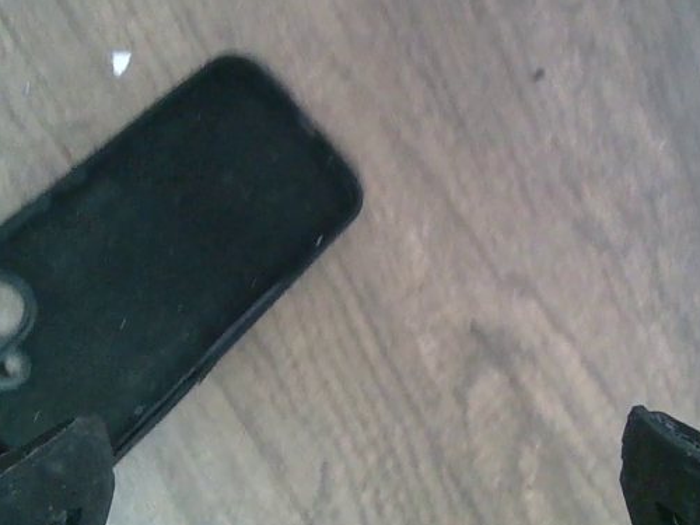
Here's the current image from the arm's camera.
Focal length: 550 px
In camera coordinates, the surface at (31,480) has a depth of 75 millimetres.
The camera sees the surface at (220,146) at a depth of 195 millimetres.
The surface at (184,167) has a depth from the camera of 191 millimetres.
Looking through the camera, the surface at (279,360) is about 204 millimetres away.
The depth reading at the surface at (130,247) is 184 millimetres.
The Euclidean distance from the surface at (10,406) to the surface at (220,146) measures 107 millimetres.
